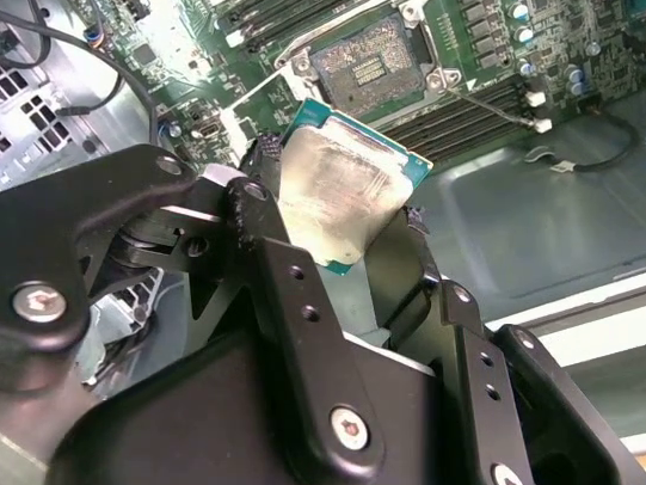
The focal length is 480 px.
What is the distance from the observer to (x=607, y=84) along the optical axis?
305mm

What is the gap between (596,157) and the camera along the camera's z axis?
28.7 centimetres

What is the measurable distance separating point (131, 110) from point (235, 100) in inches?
3.09

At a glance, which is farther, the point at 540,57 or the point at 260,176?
the point at 540,57

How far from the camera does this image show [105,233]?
82 millimetres

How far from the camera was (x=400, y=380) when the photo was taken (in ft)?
0.287

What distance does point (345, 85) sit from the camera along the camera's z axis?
29.9 centimetres

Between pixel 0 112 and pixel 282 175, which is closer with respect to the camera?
pixel 282 175

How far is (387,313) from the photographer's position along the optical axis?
13.3 centimetres

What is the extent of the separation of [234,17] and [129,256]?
21.0 centimetres

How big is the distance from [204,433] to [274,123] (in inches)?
10.97

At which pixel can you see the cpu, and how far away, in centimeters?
(346, 185), 14.5 centimeters

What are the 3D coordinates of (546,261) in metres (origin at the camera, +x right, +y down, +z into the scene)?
(0.115, 0.009, 0.250)

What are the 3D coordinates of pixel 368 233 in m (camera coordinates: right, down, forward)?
(0.015, -0.003, 0.157)

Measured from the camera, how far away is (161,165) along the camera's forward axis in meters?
0.101

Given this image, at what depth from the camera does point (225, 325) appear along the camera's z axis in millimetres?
93

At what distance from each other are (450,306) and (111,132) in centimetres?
30.1

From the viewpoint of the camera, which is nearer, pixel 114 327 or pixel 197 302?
pixel 197 302
